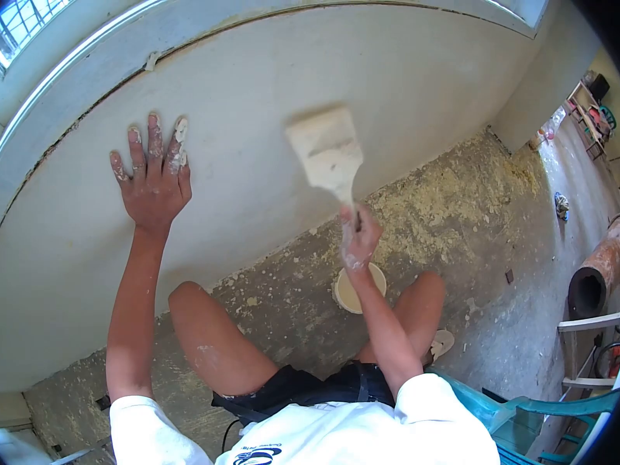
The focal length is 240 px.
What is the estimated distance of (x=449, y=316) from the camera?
757 mm

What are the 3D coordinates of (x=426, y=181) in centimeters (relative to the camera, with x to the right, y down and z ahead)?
(49.3, -21.2, 90.2)

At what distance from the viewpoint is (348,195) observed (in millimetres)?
353

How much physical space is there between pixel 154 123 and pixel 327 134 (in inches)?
8.47

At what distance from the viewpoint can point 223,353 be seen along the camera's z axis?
1.279ft

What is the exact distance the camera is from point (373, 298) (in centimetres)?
37.0

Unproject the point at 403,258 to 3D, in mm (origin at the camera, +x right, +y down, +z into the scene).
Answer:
(341, 92, 816)

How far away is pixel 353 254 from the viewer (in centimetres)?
35.2

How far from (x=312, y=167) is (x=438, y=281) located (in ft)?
1.49

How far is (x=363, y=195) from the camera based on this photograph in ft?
2.83

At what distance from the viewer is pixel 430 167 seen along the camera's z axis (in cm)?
93.1

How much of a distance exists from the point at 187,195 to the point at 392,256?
0.72 metres

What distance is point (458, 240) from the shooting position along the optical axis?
2.761 feet

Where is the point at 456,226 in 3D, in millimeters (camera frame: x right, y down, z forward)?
(612, -25, 855)

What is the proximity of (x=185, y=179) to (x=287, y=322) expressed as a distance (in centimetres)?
61.2

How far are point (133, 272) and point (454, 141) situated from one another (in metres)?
1.28

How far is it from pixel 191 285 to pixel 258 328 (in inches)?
13.75

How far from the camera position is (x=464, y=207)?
878 mm
